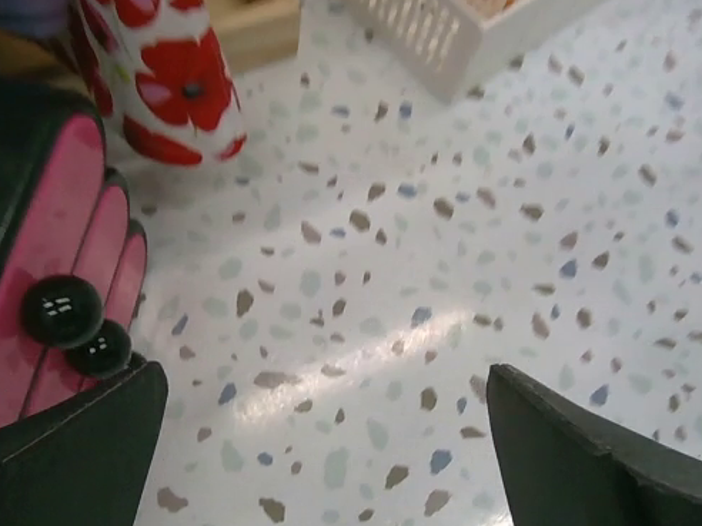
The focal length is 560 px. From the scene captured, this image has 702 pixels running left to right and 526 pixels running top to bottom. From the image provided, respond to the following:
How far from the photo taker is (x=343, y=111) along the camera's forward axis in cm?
47.7

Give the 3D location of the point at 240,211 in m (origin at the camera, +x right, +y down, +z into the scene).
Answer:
(-0.084, -0.039, 0.424)

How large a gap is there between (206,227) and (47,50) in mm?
159

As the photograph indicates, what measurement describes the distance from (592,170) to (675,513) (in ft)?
1.578

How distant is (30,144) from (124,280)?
13.3cm

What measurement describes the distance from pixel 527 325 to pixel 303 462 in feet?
0.643

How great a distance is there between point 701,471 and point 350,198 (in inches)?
14.88

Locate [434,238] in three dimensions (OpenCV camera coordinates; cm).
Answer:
(6.6, -1.9, 44.1)

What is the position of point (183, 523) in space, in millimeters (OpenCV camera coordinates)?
(-102, 159, 331)

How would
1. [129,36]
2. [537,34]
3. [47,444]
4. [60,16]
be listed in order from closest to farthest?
[47,444] → [129,36] → [60,16] → [537,34]

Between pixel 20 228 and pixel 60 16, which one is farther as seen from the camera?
pixel 60 16

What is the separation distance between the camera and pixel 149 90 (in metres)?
0.278

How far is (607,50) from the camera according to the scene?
56.2cm

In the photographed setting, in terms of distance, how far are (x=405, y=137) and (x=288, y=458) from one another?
0.907ft

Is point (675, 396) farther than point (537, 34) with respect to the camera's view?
No

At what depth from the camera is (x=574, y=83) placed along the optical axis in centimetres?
53.5

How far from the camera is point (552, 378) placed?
40.7cm

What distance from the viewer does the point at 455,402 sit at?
388 mm

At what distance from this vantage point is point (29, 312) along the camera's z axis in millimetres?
211

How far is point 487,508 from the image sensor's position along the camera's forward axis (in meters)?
0.362

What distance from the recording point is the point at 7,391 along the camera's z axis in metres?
0.207

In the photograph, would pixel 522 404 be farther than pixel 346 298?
No

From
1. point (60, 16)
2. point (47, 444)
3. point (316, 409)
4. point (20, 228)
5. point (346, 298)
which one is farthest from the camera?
point (346, 298)
